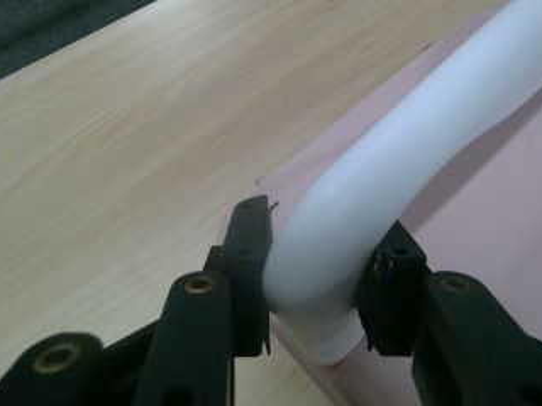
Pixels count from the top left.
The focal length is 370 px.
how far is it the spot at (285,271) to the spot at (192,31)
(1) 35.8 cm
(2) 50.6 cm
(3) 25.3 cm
1
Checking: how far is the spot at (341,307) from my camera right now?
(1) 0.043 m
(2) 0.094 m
2
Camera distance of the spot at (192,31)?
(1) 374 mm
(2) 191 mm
1
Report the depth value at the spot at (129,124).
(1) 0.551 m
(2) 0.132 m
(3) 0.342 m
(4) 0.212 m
3
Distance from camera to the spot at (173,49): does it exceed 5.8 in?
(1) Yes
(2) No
1
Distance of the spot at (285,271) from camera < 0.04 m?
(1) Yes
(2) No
2
